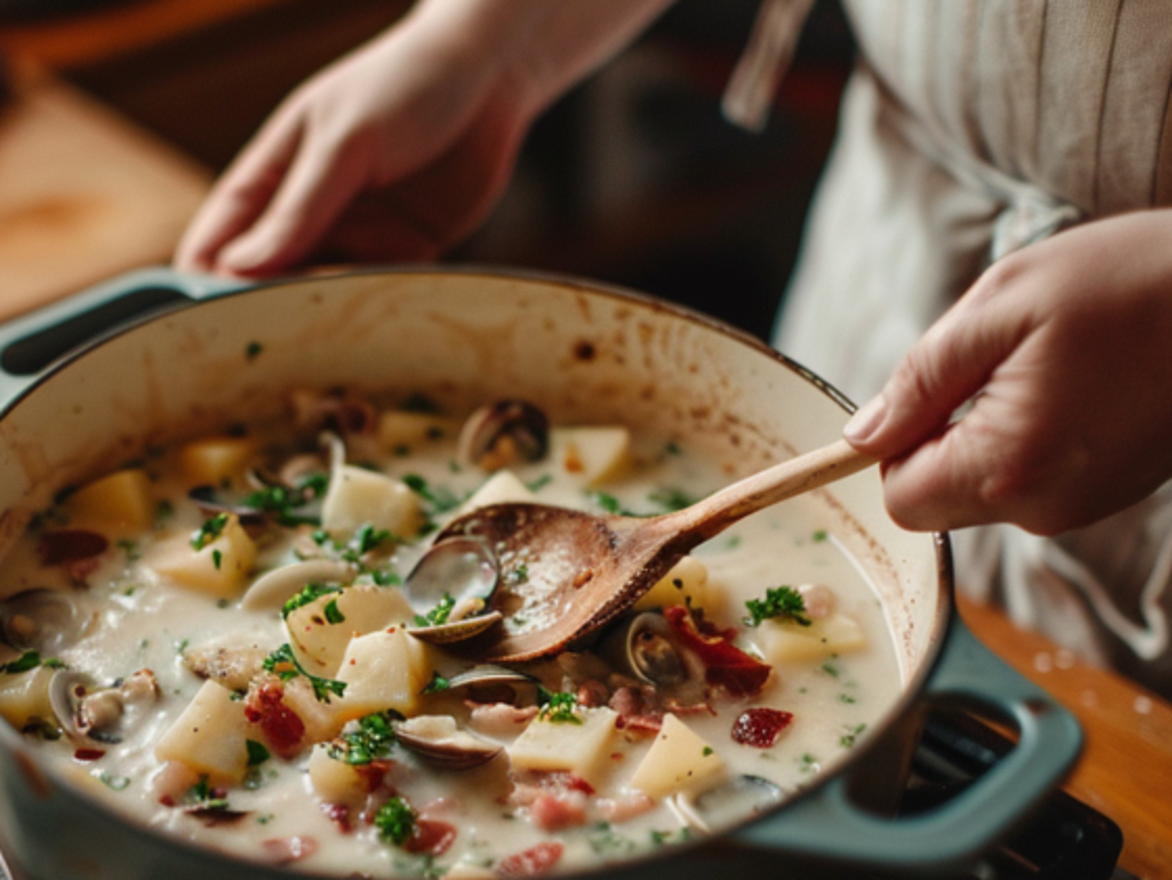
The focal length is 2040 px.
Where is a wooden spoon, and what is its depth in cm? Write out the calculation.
Pixel: (611, 550)
Edges: (464, 644), (872, 456)
Size in pixels = sqrt((872 - 464)^2 + (644 - 456)^2) = 449 px
Physical size ≈ 13.0 cm
Depth = focal length * physical size / size in pixels = 2040 * 13.0 / 449 = 59.1 cm
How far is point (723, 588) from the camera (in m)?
0.624
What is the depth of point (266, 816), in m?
0.545
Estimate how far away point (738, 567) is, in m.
0.631
